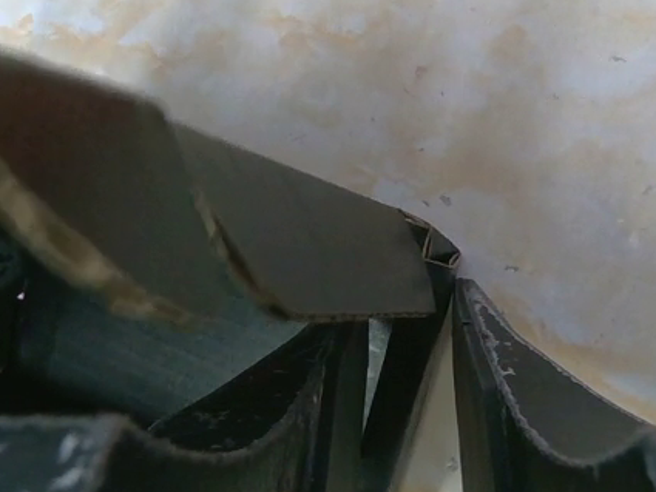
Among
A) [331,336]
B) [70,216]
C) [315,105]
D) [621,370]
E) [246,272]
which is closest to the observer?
[70,216]

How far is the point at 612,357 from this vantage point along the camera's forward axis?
13.5cm

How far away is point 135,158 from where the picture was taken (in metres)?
0.076

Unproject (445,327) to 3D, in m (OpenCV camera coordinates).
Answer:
(0.027, 0.019, 0.153)

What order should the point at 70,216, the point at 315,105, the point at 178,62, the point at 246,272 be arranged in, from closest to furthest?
the point at 70,216 < the point at 246,272 < the point at 315,105 < the point at 178,62

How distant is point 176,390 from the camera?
19.1 cm

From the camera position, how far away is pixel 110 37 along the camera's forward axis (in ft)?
0.692

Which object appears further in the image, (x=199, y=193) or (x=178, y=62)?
(x=178, y=62)

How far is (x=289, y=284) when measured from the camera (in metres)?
0.093

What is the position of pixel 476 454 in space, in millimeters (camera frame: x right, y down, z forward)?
(24, 33, 106)

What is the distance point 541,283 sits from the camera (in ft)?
0.467

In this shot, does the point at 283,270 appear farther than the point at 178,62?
No

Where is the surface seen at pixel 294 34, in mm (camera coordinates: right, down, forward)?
(-9, -56, 176)

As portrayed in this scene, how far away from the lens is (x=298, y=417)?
7.9 cm

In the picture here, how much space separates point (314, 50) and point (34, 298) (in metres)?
0.107

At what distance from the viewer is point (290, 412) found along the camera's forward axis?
0.261 ft

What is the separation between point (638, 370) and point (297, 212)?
80 mm

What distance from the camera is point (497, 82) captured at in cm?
14.7

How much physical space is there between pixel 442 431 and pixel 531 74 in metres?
0.084

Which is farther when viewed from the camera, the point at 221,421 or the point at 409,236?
the point at 409,236

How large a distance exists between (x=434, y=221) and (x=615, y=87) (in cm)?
5.0

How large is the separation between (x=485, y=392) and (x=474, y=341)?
0.019 meters

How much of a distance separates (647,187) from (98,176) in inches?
4.21
